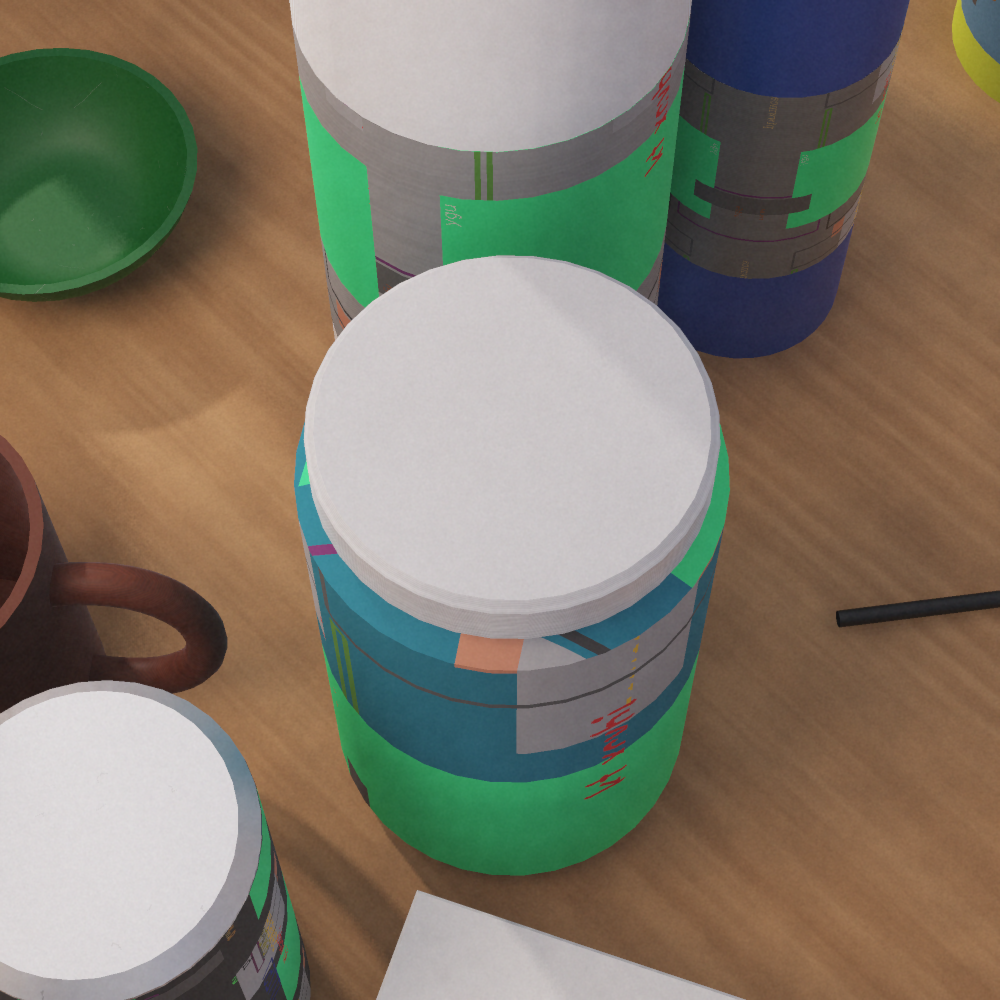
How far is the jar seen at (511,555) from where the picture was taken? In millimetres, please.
About 389 millimetres.

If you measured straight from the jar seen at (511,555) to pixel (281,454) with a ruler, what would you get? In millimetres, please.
About 197 millimetres.

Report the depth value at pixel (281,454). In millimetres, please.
About 574 millimetres.

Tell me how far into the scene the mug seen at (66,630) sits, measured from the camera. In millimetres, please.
About 488 millimetres.

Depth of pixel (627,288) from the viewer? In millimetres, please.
About 419 millimetres.

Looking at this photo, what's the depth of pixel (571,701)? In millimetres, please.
About 417 millimetres.

